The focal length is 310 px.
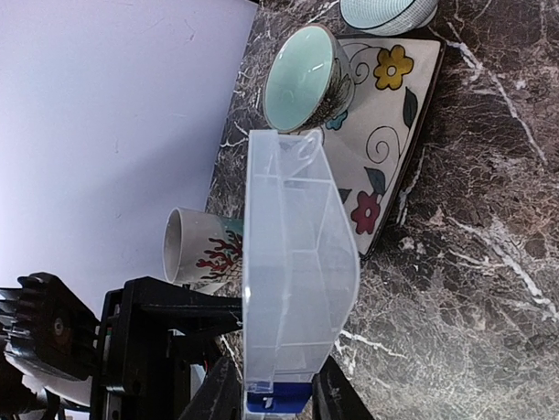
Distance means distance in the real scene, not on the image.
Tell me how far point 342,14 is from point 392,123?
11.9 centimetres

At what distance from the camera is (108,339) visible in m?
0.153

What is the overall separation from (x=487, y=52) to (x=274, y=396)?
273 mm

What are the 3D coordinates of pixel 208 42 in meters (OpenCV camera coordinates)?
(-0.157, -0.372, 0.618)

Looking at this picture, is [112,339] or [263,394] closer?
[263,394]

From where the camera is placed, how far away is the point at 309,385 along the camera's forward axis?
0.083m

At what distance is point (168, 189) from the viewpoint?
0.673 m

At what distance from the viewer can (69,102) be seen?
514 mm

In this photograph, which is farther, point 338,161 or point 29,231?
point 29,231

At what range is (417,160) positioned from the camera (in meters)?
0.251

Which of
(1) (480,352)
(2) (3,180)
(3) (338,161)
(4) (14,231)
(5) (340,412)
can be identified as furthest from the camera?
(4) (14,231)

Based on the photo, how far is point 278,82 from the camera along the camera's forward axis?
0.340 m

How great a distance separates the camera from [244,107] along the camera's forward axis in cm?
57.0

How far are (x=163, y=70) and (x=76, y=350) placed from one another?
2.048 ft

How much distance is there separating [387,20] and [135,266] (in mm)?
699

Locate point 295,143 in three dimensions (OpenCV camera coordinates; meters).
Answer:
(0.005, -0.021, 0.099)

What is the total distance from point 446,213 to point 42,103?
699 millimetres

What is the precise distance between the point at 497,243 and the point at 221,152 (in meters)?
0.549

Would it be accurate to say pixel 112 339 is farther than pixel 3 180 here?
No

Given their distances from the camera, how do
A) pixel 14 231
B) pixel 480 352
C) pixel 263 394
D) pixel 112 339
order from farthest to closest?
pixel 14 231 → pixel 480 352 → pixel 112 339 → pixel 263 394

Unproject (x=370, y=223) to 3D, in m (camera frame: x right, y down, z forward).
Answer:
(0.081, 0.012, 0.271)

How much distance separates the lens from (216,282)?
0.370 meters

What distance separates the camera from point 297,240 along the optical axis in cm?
6.6
